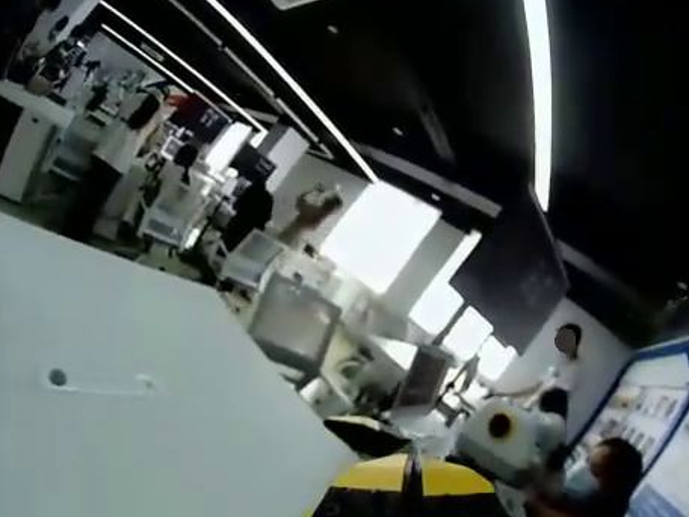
Operator: Estimate depth: point [268, 351]. In millimeters, please. Leave out the unit.
Robot: 1445
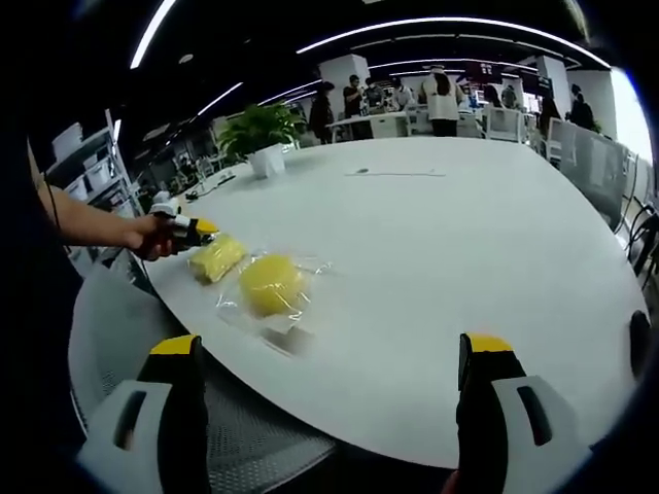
Operator: Estimate depth: point [252, 266]. In millimeters, please. Leave out the unit.
Robot: 284
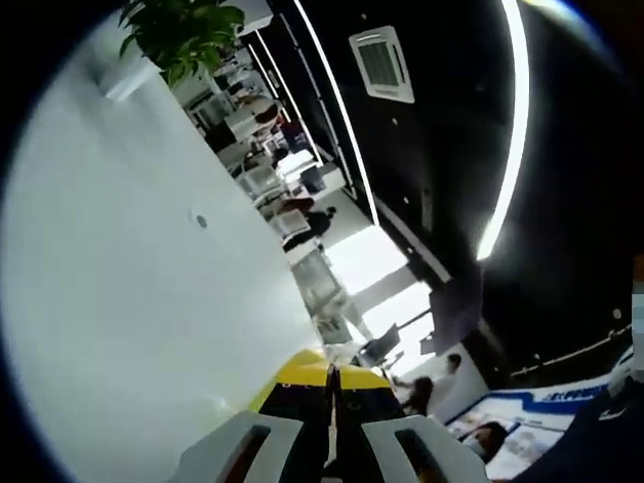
Operator: Estimate depth: point [497, 126]. In millimeters, please. Leave out the unit.
Robot: 1325
